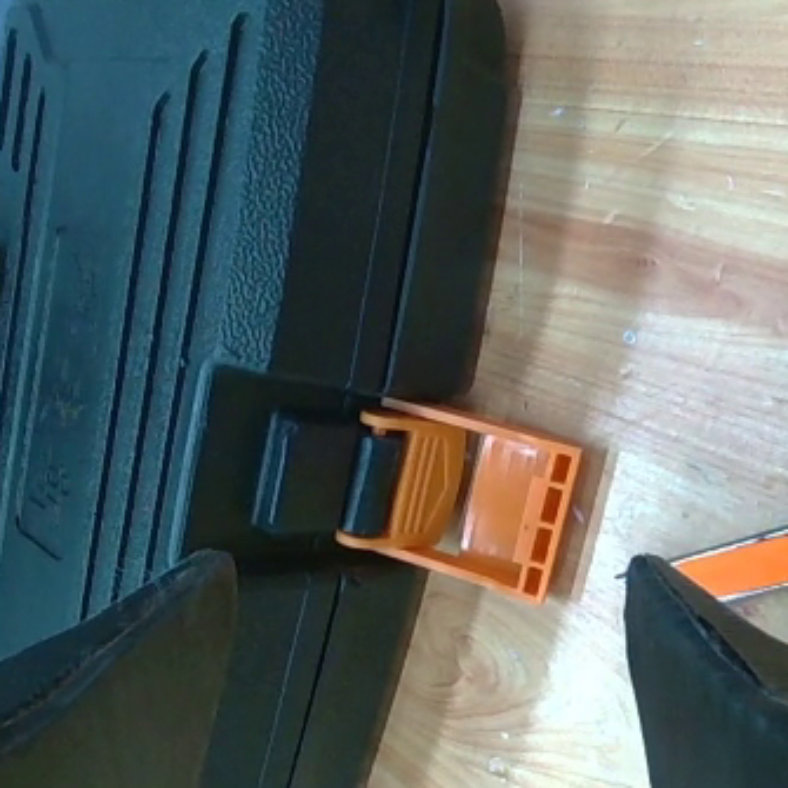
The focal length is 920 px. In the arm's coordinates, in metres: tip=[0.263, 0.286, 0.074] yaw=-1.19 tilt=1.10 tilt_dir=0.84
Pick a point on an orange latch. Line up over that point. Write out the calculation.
Orange latch: pixel (506, 544)
Going straight down, the gripper lands at: (622, 562)
Error right in the picture ≈ -0.026 m
Error up in the picture ≈ 0.003 m
Picture right, in the arm's axes = (cos(yaw), sin(yaw)) = (cos(-1.19), sin(-1.19)) = (0.372, -0.928)
Picture up, in the arm's axes = (-sin(yaw), cos(yaw)) = (0.928, 0.372)
Move = error right · picture right + error up · picture up = -0.026 · (0.372, -0.928) + 0.003 · (0.928, 0.372) = (-0.007, 0.025) m
New position = tip + move = (0.263, 0.286) + (-0.007, 0.025) = (0.256, 0.311) m
Length of the move = √((-0.007)² + 0.025²) = 0.026 m
Already lined up (within 0.02 m)? 0.026 ≥ 0.02, so no
